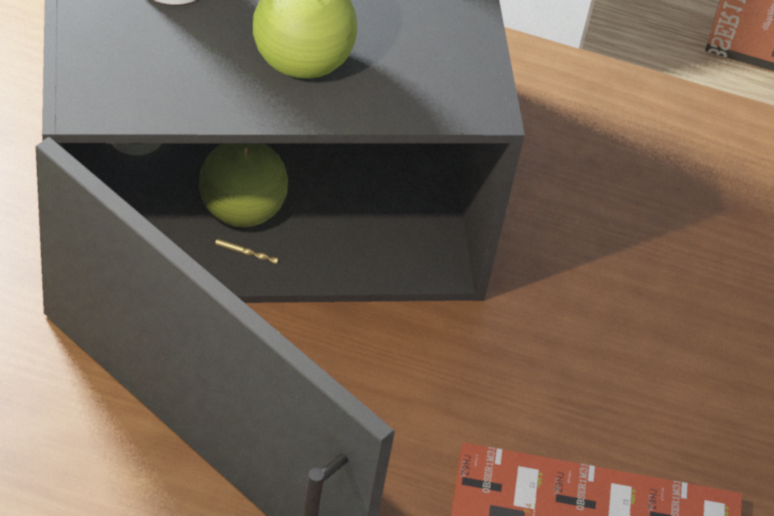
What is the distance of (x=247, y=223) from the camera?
66.49 inches

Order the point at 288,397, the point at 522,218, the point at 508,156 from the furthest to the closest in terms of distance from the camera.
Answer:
the point at 522,218, the point at 508,156, the point at 288,397

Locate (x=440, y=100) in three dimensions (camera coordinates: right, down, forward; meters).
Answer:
(0.043, -0.126, 1.553)

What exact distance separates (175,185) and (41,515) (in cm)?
35.1

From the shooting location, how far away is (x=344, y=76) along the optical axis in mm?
1558

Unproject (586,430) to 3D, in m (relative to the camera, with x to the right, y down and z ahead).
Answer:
(0.168, 0.145, 1.633)

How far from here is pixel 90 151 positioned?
175.3 centimetres

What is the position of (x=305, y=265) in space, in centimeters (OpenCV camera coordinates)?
(-7.1, 0.7, 169.8)

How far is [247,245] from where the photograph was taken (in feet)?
5.594

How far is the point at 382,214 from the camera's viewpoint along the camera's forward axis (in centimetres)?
174.3

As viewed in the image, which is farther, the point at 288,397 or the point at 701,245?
the point at 701,245

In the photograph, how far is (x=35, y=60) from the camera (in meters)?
1.829

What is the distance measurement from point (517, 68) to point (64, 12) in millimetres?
503

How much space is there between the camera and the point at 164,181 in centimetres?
174.0

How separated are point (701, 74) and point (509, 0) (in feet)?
1.088

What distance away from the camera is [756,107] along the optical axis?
189.3 centimetres

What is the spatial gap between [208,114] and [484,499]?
0.379 metres

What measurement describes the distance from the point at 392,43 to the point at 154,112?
209 mm

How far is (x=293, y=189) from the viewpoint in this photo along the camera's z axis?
1.751 metres

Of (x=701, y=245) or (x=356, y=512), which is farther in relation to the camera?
(x=701, y=245)

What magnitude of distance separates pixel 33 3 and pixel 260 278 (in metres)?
0.399

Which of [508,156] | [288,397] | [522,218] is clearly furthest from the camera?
[522,218]

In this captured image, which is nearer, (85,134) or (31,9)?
(85,134)
